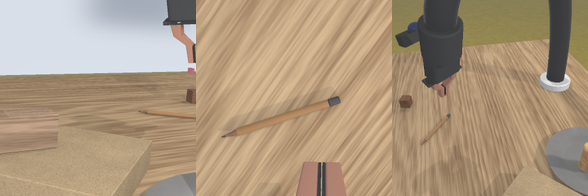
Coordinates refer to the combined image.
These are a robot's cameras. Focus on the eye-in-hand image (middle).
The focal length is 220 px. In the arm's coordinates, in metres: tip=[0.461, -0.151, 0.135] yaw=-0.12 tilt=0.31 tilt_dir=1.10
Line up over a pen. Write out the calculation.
Pen: at (284, 117)
Where the gripper would land: (311, 125)
Gap right in the picture ~ -0.026 m
Gap up in the picture ~ 0.010 m
Picture right, in the arm's axes = (cos(yaw), sin(yaw)) = (cos(-0.12), sin(-0.12)) = (0.993, -0.120)
Picture up, in the arm's axes = (-sin(yaw), cos(yaw)) = (0.120, 0.993)
Move = gap right * picture right + gap up * picture up = -0.026 * (0.993, -0.120) + 0.010 * (0.120, 0.993) = (-0.025, 0.013) m
Target = tip + move = (0.461, -0.151) + (-0.025, 0.013) = (0.436, -0.138) m
Distance to move = sqrt((-0.025)**2 + 0.013**2) = 0.028 m
Lined up before moving (within 0.02 m)? 0.028 >= 0.02, so no
